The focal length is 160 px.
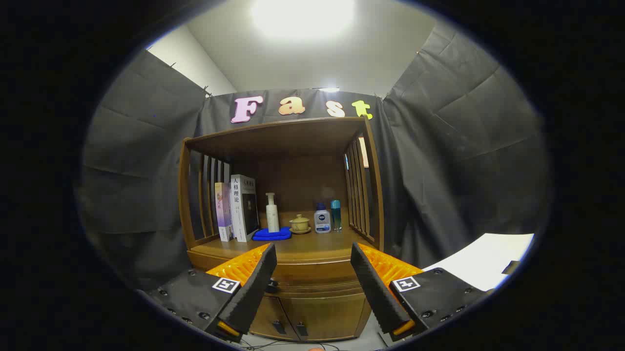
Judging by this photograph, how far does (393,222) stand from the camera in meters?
1.168

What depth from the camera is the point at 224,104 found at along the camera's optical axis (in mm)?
1222

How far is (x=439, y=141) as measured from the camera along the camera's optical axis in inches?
31.36

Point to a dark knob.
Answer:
[272, 283]

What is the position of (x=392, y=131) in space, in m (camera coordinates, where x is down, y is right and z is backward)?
(-0.541, 0.711, -1.314)

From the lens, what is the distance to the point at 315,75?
220.6 centimetres

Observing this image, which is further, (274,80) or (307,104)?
(274,80)

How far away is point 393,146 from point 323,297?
1376 mm

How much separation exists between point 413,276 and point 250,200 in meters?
0.587

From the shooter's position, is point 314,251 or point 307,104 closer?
point 314,251

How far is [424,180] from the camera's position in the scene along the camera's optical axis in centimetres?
90.0

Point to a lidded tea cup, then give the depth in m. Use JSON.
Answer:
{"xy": [299, 224], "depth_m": 0.568}

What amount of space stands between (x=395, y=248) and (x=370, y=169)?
109.8 centimetres

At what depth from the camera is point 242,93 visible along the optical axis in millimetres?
1338

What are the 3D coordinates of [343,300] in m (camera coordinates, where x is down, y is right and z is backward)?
(0.338, 0.066, -0.287)

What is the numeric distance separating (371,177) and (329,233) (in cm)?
32.0

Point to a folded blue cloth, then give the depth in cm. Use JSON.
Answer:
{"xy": [272, 235], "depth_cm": 50.3}

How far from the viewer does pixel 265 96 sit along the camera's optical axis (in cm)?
141.2

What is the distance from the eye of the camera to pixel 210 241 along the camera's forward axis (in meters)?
0.427

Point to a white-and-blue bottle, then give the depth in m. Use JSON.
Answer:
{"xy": [322, 219], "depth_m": 0.571}

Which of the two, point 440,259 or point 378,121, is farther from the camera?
point 378,121

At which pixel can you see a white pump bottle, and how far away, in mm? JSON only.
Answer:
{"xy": [271, 212], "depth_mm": 566}
